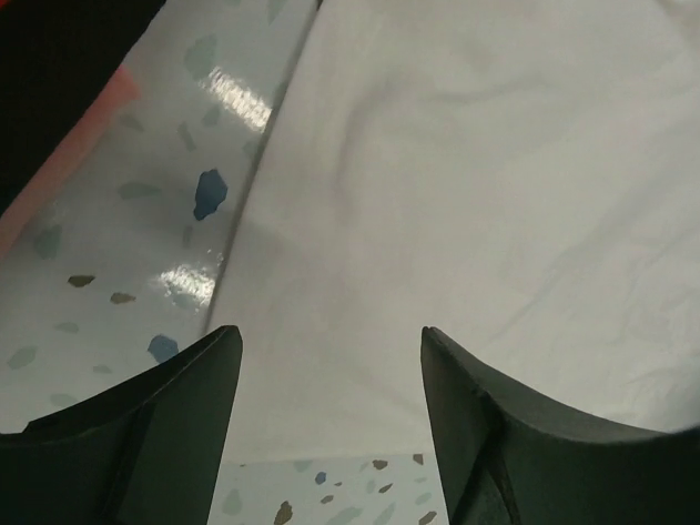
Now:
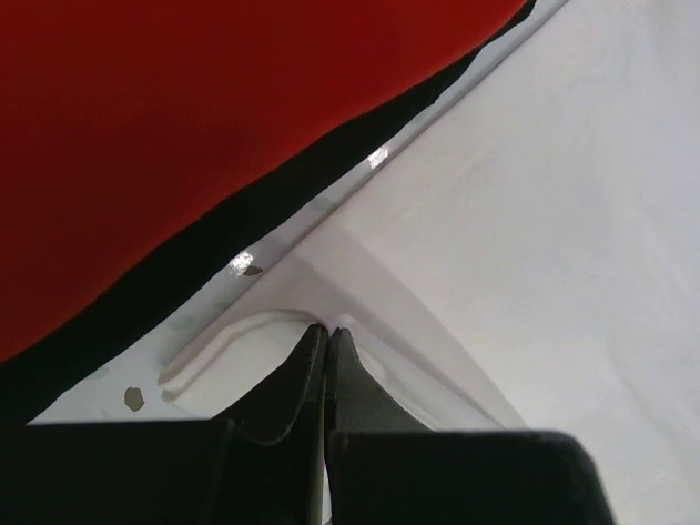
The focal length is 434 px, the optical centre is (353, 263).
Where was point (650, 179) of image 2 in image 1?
[480, 80]
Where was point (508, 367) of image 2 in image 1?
[406, 305]
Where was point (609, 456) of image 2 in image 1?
[541, 362]
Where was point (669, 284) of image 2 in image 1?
[538, 181]
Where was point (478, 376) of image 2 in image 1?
[378, 323]
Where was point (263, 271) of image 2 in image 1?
[96, 278]
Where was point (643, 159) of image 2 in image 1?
[466, 61]
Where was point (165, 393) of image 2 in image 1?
hidden
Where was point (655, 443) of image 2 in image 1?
[580, 337]
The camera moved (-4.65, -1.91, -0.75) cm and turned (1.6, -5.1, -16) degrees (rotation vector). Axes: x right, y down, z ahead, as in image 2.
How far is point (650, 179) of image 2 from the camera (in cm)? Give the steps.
Match in image 1: (480, 80)
Lens distortion: small
Corrected for the turn = (480, 80) rotated by (-1.6, 5.1, 16) degrees = (567, 136)
Parallax in x = 567 - 650 = -83 px
Pixels from centre = 567 - 353 = 214 px
Depth = (focal length · move right - pixels from centre · move ahead) / parallax = (434 · (-4.65) - 214 · (-0.75)) / (-83) = (-2018.1 - (-160.5)) / (-83) = -1857.6 / (-83) = 22.4 cm
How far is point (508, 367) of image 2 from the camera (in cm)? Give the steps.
Match in image 1: (406, 305)
Lens distortion: small
Corrected for the turn = (406, 305) rotated by (-1.6, 5.1, 16) degrees = (430, 336)
Parallax in x = 430 - 508 = -78 px
Pixels from centre = 430 - 353 = 77 px
Depth = (focal length · move right - pixels from centre · move ahead) / parallax = (434 · (-4.65) - 77 · (-0.75)) / (-78) = (-2018.1 - (-57.75)) / (-78) = -1960.35 / (-78) = 25.1 cm
